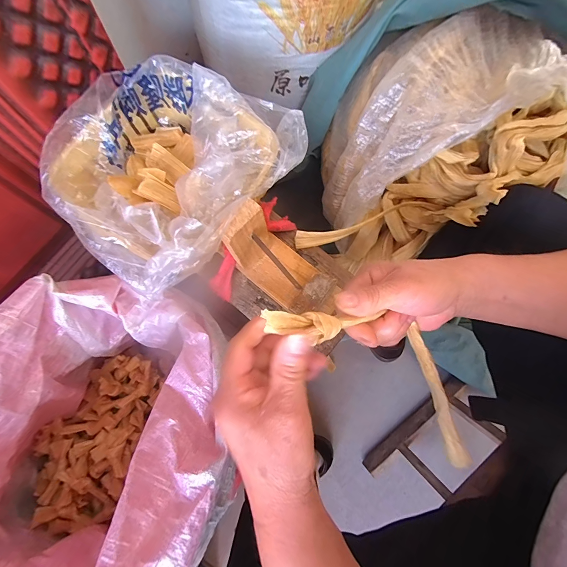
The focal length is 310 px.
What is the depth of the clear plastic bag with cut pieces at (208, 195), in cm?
31.5
